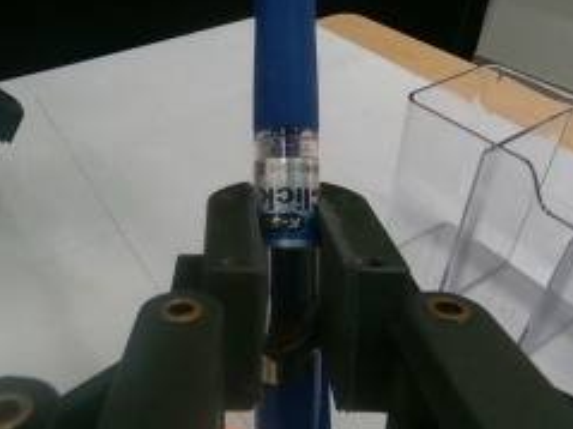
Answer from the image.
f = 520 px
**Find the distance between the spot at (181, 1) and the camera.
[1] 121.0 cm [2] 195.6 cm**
[1] 121.0 cm

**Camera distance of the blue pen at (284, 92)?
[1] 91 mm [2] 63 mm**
[1] 91 mm

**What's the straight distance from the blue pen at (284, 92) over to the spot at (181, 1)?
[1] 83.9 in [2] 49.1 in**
[2] 49.1 in

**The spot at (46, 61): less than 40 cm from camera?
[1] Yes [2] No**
[2] No

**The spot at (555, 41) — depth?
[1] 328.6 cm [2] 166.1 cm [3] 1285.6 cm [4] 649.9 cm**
[2] 166.1 cm

